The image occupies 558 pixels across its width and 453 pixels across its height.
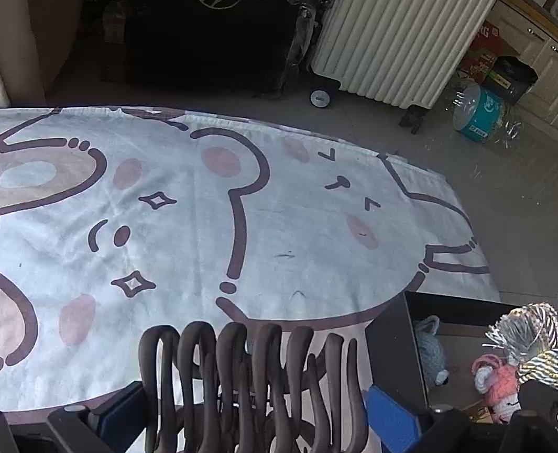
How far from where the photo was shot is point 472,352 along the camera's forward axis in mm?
368

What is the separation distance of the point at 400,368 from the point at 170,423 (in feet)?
0.712

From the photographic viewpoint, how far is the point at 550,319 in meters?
0.183

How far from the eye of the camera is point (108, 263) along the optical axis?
0.319m

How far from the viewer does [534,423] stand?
0.074 metres

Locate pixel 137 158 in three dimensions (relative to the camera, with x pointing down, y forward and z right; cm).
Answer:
(-7.9, 40.9, -15.4)

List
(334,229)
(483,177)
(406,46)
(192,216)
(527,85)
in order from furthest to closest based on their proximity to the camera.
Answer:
1. (527,85)
2. (483,177)
3. (406,46)
4. (334,229)
5. (192,216)

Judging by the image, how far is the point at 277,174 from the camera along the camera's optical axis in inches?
17.90

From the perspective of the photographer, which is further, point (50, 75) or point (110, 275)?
point (50, 75)

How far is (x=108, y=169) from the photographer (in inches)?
15.35

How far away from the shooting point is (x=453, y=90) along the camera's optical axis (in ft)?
3.662

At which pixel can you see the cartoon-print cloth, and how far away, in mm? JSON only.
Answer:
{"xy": [102, 229], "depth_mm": 340}

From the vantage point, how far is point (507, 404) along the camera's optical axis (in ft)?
0.986

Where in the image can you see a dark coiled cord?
[254, 396]

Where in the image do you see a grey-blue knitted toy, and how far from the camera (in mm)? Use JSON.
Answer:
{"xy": [430, 349], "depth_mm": 293}

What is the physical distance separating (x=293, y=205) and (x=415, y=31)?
651 mm

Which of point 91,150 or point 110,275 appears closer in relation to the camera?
point 110,275

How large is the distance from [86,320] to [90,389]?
57mm

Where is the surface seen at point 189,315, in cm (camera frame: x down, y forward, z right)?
(7.2, 30.9, -7.3)

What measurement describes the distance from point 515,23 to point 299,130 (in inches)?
53.17
